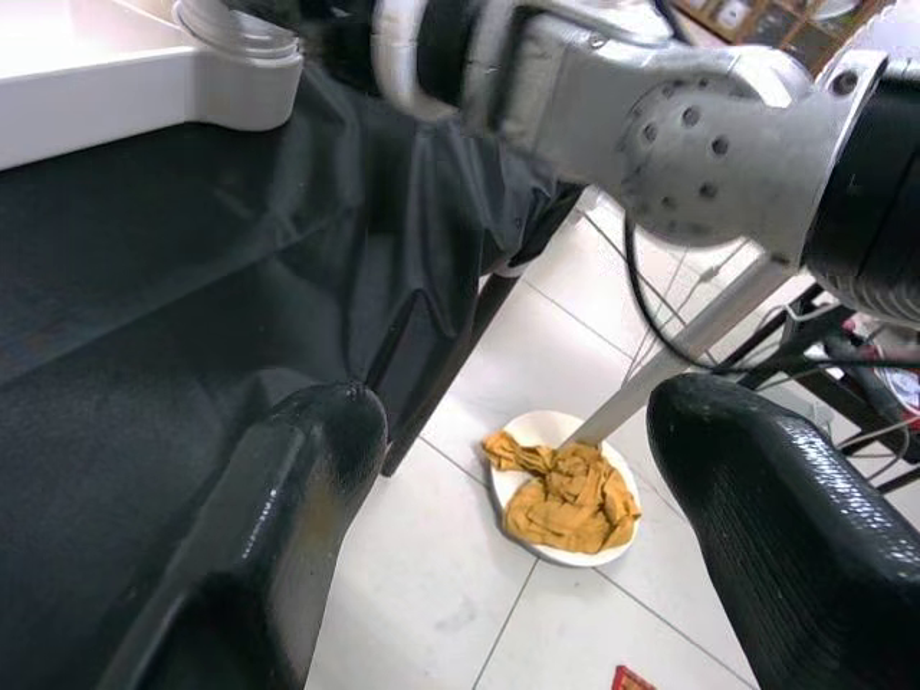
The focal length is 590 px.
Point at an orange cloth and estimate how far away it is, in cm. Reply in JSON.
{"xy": [577, 506], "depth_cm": 89.0}
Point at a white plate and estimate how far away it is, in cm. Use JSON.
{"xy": [541, 427], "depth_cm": 96.2}
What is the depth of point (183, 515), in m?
0.067
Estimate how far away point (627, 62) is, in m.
0.167
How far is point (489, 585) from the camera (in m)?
0.835
